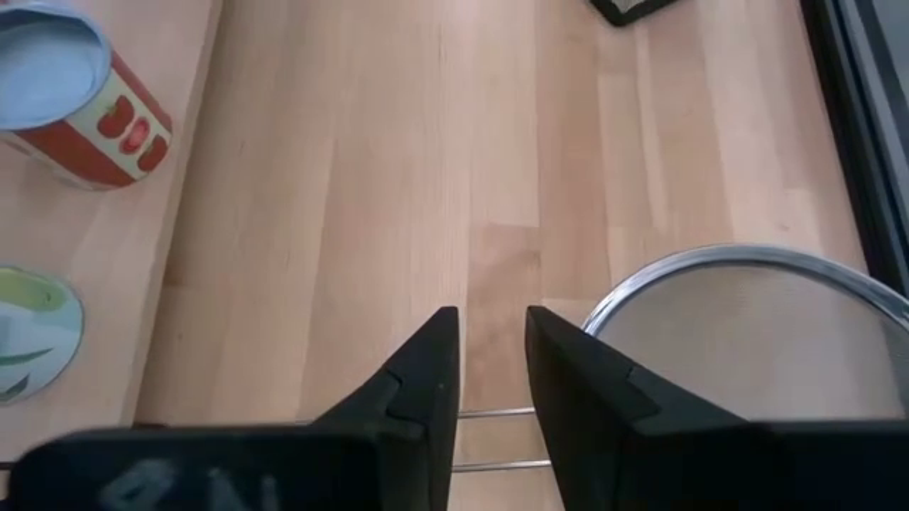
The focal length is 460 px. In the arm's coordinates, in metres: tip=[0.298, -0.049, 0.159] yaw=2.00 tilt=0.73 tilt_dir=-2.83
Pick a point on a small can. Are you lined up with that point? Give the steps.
Small can: at (83, 118)
Spot straight below the gripper: (439, 389)
Offset right in the picture ≈ -0.162 m
Offset up in the picture ≈ 0.100 m
Picture right, in the arm's axes = (cos(yaw), sin(yaw)) = (cos(2.00), sin(2.00)) = (-0.416, 0.909)
Picture up, in the arm's axes = (-sin(yaw), cos(yaw)) = (-0.909, -0.416)
Move = offset right · picture right + offset up · picture up = -0.162 · (-0.416, 0.909) + 0.100 · (-0.909, -0.416) = (-0.024, -0.189) m
Goal = tip + move = (0.298, -0.049) + (-0.024, -0.189) = (0.274, -0.238) m
Length of the move = √((-0.024)² + (-0.189)²) = 0.191 m
Lined up (within 0.02 m)? 0.191 ≥ 0.02, so no
